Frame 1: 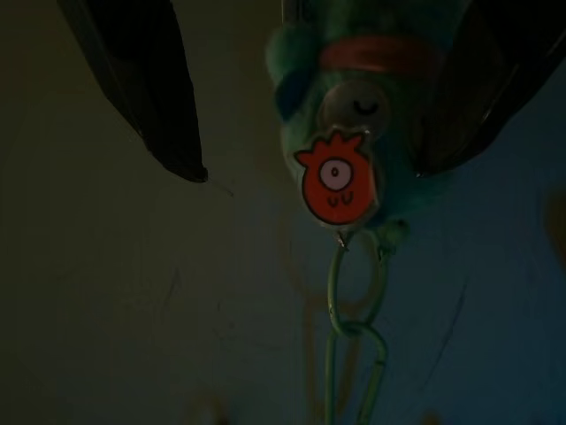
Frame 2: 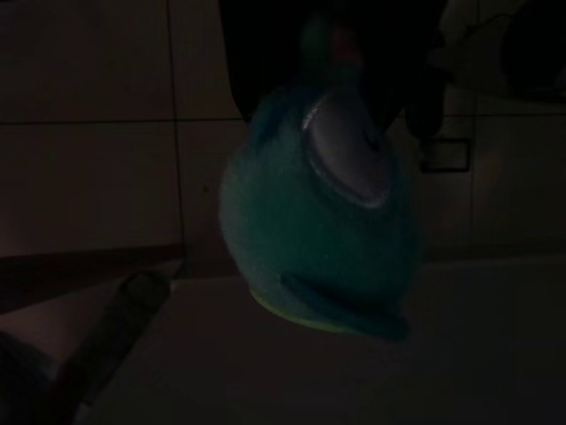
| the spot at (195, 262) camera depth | 667 mm |
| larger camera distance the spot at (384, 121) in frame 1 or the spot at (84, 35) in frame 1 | The spot at (384, 121) in frame 1 |
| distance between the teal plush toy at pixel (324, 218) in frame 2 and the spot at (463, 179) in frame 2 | 732 mm |
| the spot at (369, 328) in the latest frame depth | 75 mm |
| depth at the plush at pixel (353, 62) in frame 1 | 102 mm |
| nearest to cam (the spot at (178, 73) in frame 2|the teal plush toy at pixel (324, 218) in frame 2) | The teal plush toy at pixel (324, 218) in frame 2 |
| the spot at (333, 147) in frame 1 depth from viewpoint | 96 mm |
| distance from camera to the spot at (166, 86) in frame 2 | 613 mm |
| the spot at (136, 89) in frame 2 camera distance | 609 mm |
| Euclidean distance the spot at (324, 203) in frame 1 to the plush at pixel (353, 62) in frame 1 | 43 mm |
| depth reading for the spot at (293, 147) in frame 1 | 104 mm |
